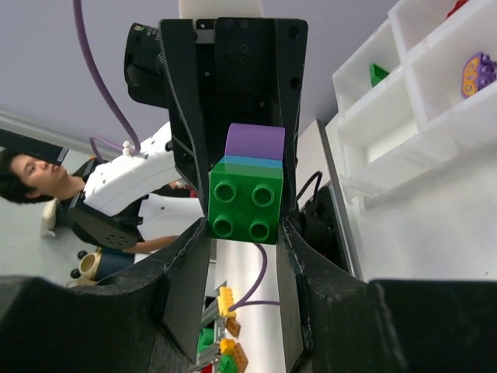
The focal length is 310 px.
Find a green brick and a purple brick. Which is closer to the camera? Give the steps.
Green brick: at (245, 192), depth ≈ 13.1 cm
Purple brick: at (249, 140), depth ≈ 16.5 cm
Compare the depths: 13.1 < 16.5
Answer: green brick
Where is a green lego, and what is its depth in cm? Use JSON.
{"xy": [377, 73], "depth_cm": 51.7}
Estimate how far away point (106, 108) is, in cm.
67.7
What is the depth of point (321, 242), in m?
0.527
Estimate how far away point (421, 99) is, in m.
0.359
